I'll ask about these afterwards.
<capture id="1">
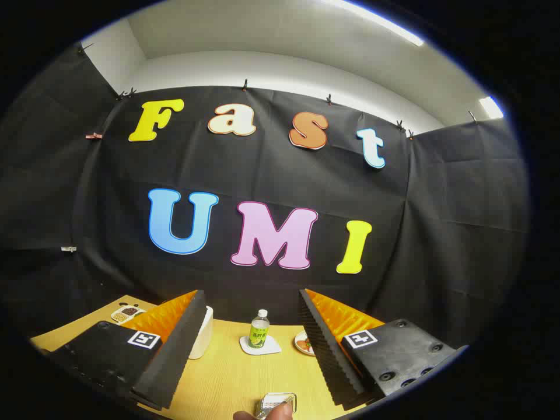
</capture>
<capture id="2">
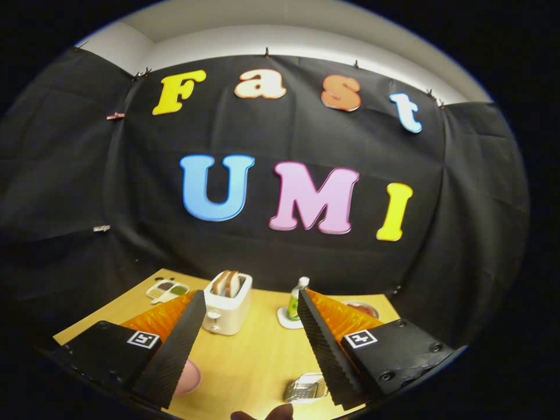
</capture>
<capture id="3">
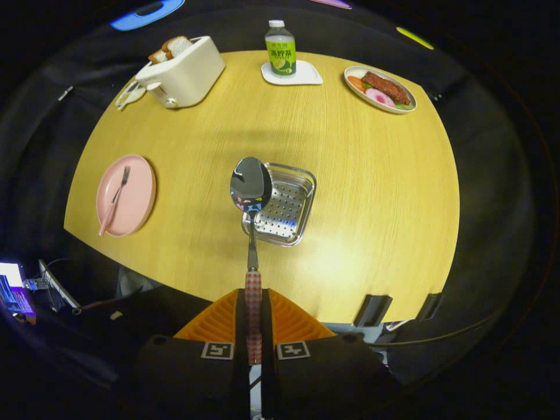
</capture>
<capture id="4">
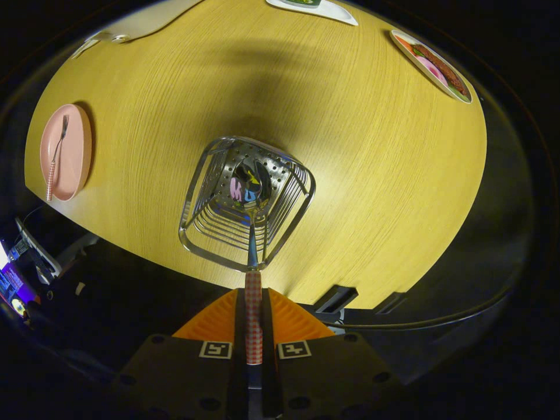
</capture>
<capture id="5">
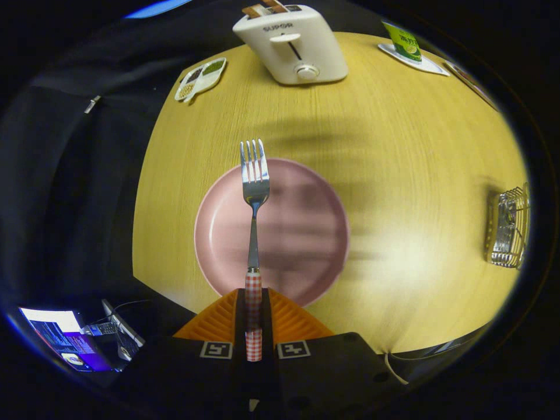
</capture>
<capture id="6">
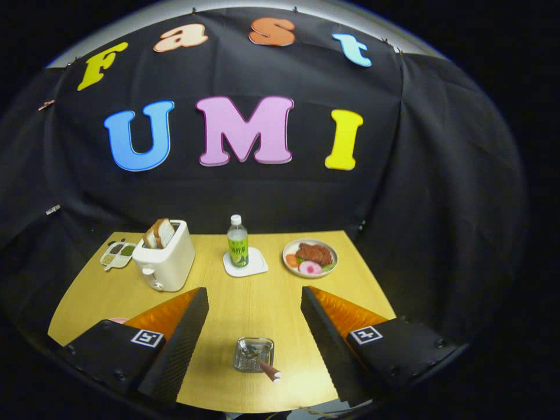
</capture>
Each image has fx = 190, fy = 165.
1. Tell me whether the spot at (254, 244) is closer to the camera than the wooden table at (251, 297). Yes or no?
no
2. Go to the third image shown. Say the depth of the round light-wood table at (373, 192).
~30.4 cm
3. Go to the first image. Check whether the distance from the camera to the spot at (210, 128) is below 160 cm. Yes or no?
yes
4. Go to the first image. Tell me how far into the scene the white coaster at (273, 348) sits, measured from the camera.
~50.5 cm
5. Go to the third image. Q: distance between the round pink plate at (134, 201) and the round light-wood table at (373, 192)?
~48.2 cm
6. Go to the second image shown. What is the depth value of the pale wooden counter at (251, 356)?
~37.6 cm
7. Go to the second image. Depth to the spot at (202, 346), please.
~38.1 cm
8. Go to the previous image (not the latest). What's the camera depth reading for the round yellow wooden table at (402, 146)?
~18.6 cm
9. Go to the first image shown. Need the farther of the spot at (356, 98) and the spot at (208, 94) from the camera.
the spot at (356, 98)
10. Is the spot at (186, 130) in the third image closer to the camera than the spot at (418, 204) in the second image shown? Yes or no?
yes
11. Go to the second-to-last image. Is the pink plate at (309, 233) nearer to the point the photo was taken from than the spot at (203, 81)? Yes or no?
yes
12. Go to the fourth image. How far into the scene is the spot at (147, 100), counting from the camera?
~16.1 cm
